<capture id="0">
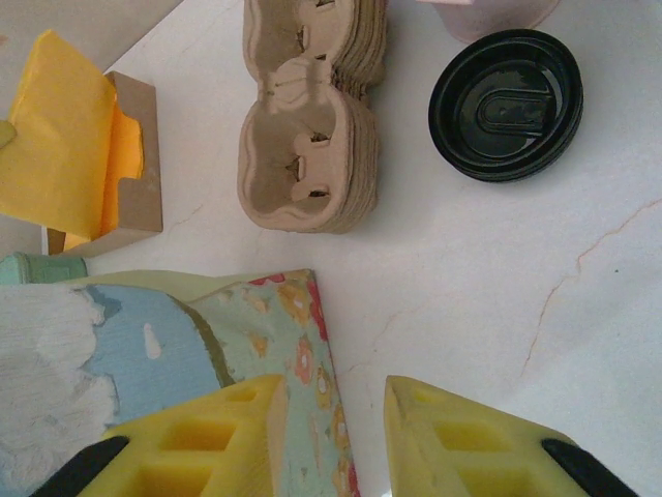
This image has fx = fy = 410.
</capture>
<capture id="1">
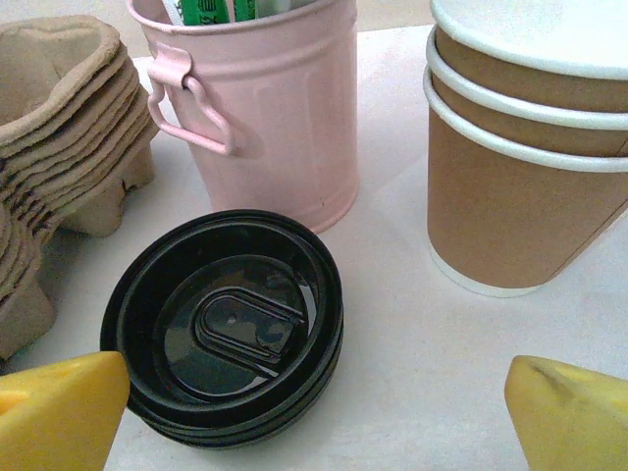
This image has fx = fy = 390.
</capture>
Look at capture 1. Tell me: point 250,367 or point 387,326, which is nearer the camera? point 250,367
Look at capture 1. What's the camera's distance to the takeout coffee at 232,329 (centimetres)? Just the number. 15.3
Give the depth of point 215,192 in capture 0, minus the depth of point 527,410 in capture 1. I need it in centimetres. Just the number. 38.5
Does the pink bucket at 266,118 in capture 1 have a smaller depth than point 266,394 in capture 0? No.
